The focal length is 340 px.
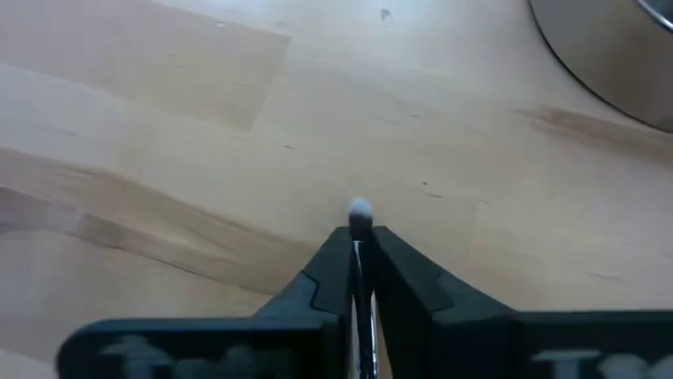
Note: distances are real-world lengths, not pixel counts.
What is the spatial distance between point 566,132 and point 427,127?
0.048m

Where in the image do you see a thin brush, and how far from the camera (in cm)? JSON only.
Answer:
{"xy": [361, 214], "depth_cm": 10.7}

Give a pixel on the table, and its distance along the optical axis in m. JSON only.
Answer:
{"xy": [158, 137], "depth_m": 0.112}

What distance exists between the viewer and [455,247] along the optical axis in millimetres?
105

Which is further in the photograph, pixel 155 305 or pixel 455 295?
pixel 155 305

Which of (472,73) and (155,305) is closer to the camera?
(155,305)

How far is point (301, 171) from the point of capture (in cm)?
11.0

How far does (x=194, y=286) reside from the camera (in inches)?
3.93

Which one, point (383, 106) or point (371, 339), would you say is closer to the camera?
point (371, 339)

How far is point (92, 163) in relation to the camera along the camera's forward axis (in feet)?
0.359

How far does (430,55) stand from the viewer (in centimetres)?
12.4

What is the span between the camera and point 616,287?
0.336 feet

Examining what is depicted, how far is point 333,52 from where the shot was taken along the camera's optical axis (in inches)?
4.85

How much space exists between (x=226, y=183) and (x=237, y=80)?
0.037 meters

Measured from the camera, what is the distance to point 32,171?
0.355 ft

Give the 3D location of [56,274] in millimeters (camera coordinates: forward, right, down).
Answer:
(100, -82, 26)

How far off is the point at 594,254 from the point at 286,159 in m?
0.101

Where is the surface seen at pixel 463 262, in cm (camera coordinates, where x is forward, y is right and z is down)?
(10.3, 3.9, 2.3)

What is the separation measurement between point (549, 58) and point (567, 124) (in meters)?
0.027
